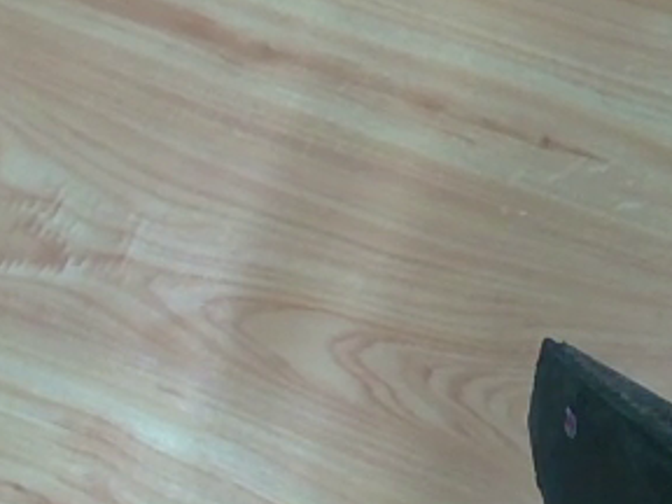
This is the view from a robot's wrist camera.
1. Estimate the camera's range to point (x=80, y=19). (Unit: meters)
I'd estimate 0.326 m.
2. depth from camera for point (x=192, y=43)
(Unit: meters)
Roughly 0.325 m.
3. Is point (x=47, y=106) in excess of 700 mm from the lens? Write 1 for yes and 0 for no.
0
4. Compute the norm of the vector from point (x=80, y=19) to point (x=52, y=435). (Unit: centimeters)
Just about 13.8 cm.
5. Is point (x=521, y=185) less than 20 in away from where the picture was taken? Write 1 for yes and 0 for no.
1
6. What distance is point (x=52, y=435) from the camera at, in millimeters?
Point (x=52, y=435) sits about 329 mm away.
